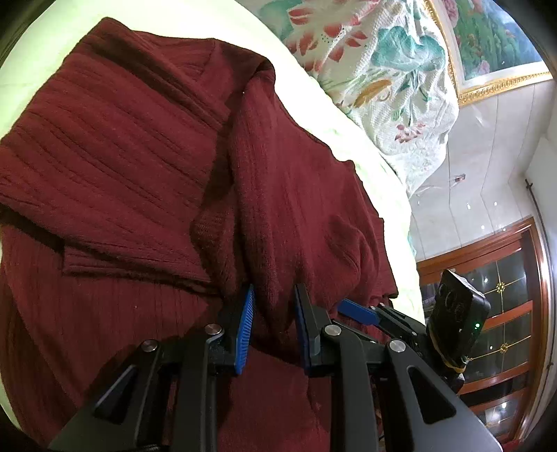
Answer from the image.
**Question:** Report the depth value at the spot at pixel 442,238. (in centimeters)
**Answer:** 175.1cm

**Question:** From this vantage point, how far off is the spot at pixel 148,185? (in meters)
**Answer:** 0.096m

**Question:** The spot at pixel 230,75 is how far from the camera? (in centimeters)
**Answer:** 15.1cm

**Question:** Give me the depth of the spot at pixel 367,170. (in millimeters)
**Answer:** 429mm

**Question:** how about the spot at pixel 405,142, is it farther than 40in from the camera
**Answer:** no

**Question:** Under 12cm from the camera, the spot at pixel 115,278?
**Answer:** yes

